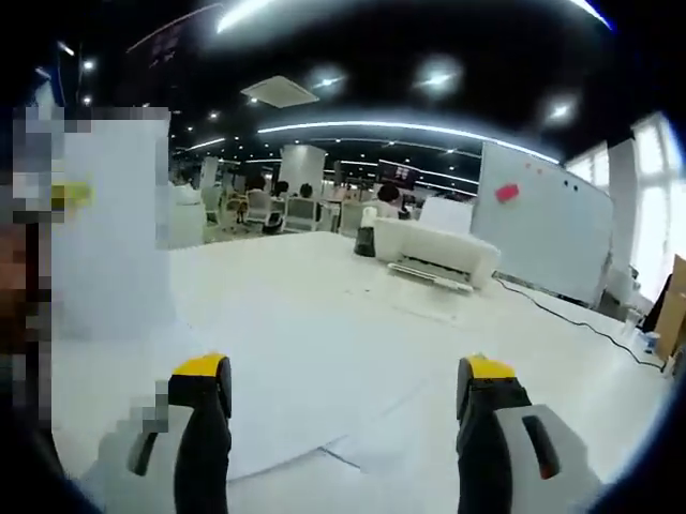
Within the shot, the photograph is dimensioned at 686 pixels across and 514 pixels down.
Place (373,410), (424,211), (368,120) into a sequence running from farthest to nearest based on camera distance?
(368,120) > (424,211) > (373,410)

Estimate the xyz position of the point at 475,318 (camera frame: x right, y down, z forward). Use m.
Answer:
(0.283, 0.126, 0.415)

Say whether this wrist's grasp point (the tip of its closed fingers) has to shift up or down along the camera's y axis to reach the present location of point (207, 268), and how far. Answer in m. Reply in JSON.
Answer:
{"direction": "up", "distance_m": 0.037}

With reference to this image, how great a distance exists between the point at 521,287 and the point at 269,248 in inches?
39.17

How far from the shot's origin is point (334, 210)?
3702 millimetres

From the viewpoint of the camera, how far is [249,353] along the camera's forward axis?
0.234 metres

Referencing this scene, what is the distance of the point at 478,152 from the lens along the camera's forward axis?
3938 mm

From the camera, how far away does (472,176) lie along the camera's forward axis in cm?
418.9

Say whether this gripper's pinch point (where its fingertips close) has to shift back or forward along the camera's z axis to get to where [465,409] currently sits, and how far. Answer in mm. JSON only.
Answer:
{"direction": "back", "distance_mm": 58}

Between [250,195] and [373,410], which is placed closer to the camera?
[373,410]

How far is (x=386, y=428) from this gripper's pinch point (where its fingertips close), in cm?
10.9

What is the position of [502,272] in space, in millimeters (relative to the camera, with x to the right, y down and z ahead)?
(710, 55, 831)

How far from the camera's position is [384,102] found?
302.5 centimetres

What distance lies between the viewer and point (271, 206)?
3.440m

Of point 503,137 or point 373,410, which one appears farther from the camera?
point 503,137

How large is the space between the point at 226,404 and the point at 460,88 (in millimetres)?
3513

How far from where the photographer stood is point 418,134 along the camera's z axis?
4.074 meters

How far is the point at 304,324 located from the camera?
0.321 meters

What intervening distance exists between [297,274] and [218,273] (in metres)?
0.184

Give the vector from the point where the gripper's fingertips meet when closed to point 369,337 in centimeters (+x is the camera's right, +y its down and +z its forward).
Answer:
(2.6, 5.8, 18.8)

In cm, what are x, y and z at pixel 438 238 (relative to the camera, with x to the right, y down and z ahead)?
(28.5, -6.6, 63.4)

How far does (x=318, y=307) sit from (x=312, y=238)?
0.626 m

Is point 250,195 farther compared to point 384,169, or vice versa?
point 250,195

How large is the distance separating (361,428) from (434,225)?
84.8 centimetres

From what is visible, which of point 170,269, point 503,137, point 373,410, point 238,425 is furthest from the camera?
point 503,137

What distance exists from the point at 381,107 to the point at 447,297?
386.1 cm

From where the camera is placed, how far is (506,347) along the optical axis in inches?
12.09
